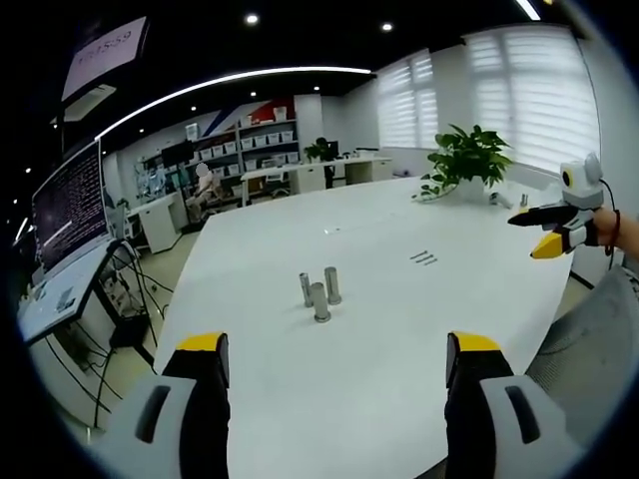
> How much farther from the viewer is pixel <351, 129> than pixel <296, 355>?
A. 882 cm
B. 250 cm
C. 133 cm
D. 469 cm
D
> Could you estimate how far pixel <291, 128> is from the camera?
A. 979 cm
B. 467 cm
B
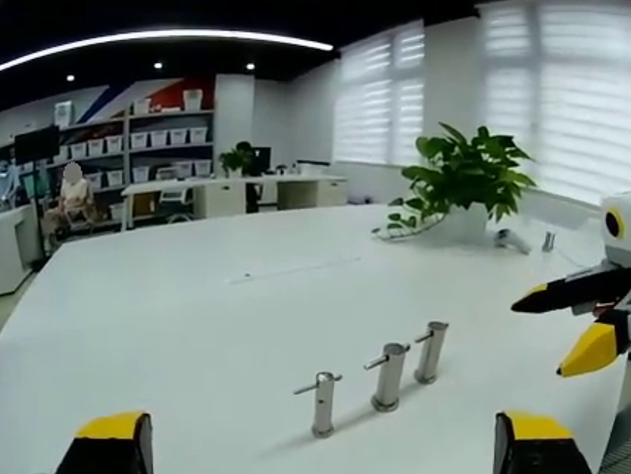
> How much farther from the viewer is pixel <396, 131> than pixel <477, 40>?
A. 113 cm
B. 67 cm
A
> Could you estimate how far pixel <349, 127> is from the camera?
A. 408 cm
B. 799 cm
A
